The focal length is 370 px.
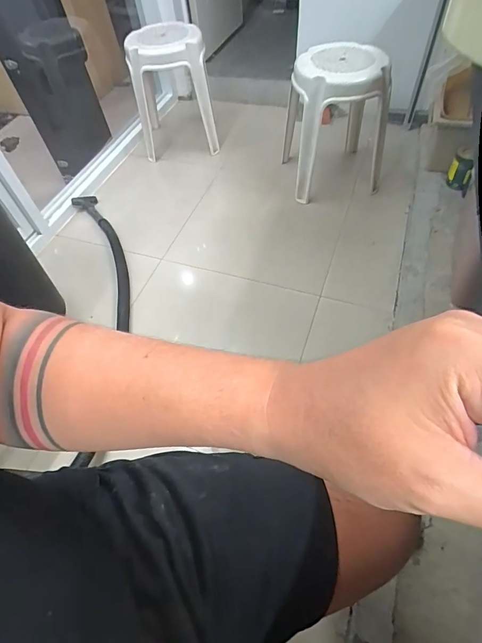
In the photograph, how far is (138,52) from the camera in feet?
4.636

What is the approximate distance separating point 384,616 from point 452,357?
0.857 m

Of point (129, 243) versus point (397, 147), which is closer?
point (129, 243)

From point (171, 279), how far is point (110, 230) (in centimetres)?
33.2

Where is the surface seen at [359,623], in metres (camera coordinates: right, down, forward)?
(0.238, 0.605, 0.743)

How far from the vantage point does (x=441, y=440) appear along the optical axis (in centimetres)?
13.5

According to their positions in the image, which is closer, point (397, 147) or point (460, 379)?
point (460, 379)

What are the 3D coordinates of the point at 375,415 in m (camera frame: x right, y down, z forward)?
(0.051, 0.036, 0.142)

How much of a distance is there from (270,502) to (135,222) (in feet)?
4.554

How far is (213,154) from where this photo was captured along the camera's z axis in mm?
1744

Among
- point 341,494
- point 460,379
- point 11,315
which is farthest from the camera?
point 341,494

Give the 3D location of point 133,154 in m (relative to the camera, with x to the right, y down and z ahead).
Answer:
(-0.494, -0.769, 1.709)

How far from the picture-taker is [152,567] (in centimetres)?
31.4

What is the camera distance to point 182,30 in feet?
5.053

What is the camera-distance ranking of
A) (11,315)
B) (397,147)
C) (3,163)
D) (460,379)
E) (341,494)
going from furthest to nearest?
(397,147) → (3,163) → (341,494) → (11,315) → (460,379)

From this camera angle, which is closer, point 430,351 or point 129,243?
point 430,351

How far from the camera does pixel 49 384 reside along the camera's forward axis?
0.795 feet

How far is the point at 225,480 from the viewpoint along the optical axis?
375mm

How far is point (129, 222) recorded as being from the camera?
1540 mm

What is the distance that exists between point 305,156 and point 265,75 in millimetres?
858

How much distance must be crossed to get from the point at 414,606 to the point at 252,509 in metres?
0.661

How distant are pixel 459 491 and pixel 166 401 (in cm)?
14.7

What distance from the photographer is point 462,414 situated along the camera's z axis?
132 millimetres
